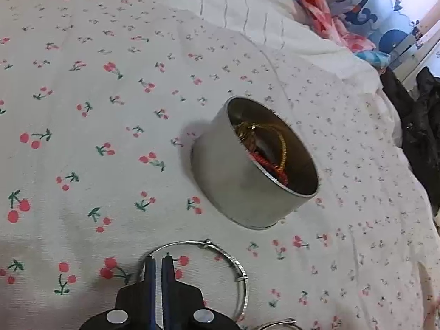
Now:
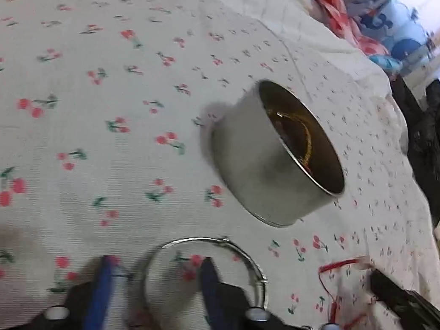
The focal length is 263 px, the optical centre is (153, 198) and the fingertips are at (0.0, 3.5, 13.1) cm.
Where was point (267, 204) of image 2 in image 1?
[243, 210]
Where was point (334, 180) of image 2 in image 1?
[309, 183]
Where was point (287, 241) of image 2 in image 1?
[266, 242]
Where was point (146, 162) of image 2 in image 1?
[132, 179]
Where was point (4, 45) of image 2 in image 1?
[3, 87]
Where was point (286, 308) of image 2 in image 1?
[267, 302]
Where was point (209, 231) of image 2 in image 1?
[192, 235]
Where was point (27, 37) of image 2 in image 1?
[22, 78]
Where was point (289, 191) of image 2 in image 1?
[262, 198]
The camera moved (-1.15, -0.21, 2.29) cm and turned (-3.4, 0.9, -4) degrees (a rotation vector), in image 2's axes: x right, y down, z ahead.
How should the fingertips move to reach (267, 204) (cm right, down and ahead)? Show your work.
Same point in image 1: (243, 210)
Lens distortion: too large to triangulate
Estimated depth: about 14.9 cm
Right of the camera: about 6.9 cm
Down from the camera: about 0.3 cm
From the fingertips = (right, down, depth) - fingertips = (6.9, 0.3, 14.9) - (0.0, 3.5, 13.1) = (6.9, -3.2, 1.8) cm
Between the fingers? no
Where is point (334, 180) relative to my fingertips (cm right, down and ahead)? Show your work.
Same point in image 1: (309, 183)
Lens distortion: too large to triangulate
Estimated depth: about 16.6 cm
Right of the camera: about 13.8 cm
Down from the camera: about -1.4 cm
From the fingertips = (right, down, depth) - fingertips = (13.8, -1.4, 16.6) - (0.0, 3.5, 13.1) = (13.8, -4.9, 3.5) cm
Between the fingers? no
